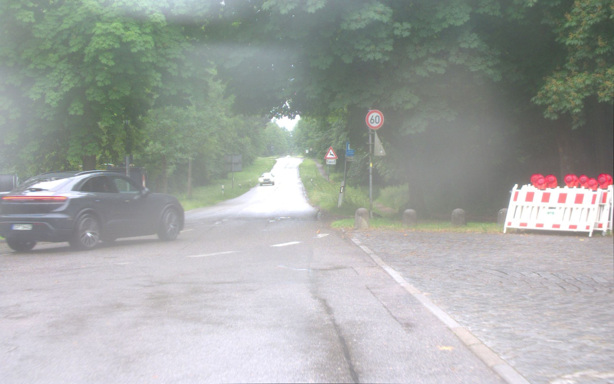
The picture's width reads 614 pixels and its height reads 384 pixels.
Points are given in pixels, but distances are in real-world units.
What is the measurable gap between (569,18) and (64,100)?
15803mm

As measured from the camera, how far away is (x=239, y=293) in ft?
43.8

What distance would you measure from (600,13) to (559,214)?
973cm

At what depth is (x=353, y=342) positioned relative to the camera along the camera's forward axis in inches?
373

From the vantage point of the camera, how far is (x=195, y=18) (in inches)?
1461

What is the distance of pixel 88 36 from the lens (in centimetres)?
3431

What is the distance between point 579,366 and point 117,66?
30.4 m

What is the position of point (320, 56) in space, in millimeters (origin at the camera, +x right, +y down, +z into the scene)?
(533, -4347, 36387)

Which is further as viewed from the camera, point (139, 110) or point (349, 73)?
point (139, 110)

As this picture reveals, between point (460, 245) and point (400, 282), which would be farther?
point (460, 245)

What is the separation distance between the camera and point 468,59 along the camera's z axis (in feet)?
111

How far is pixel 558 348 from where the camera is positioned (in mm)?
9134

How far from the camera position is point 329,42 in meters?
34.8

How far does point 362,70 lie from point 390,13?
109 inches

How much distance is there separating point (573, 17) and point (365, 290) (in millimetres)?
21693

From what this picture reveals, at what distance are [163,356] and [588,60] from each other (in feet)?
84.9

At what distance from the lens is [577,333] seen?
10054 mm

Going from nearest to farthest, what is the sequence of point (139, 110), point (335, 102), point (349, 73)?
point (349, 73) → point (335, 102) → point (139, 110)

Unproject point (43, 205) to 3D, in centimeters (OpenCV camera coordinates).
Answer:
(-507, 34, 2128)

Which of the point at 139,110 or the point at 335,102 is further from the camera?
the point at 139,110

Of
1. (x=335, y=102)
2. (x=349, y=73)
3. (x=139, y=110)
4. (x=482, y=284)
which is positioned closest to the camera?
(x=482, y=284)

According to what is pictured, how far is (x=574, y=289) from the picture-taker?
1410 centimetres

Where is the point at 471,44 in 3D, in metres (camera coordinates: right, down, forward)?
(5.12, -4.38, 33.77)
